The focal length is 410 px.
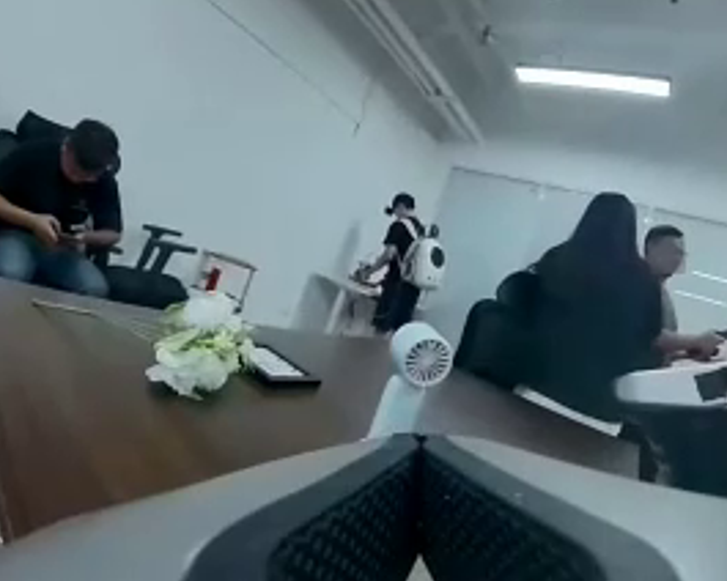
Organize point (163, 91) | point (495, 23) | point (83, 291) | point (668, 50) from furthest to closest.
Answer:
point (495, 23), point (668, 50), point (163, 91), point (83, 291)

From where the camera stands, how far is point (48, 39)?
5.416 ft

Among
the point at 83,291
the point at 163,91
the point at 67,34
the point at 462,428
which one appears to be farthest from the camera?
the point at 163,91

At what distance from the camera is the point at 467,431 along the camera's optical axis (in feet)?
2.23

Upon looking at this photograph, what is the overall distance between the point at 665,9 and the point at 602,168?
5.281 feet

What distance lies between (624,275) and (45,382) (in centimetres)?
149.5

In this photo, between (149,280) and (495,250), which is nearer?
(149,280)

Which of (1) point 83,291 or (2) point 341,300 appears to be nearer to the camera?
(1) point 83,291

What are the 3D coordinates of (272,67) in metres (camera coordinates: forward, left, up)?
(2.726, 0.687, 1.596)

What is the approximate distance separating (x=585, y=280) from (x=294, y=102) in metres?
2.56

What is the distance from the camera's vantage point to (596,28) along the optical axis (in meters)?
2.79

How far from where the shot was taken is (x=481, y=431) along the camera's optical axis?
699 mm

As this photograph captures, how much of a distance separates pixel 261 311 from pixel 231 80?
1.79m

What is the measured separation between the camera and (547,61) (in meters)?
3.58

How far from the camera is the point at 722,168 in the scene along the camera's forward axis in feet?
9.52

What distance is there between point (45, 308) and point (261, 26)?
2.76 meters

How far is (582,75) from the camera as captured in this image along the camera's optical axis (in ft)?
8.42

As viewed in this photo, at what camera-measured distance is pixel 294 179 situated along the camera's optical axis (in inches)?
127.55

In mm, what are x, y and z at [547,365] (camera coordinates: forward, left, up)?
(1348, -629, -273)

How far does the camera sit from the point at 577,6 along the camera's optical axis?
9.378 ft

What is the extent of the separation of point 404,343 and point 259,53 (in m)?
2.86

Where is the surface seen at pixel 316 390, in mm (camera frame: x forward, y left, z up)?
(645, 73, -156)

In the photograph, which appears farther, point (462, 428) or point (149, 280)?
point (149, 280)
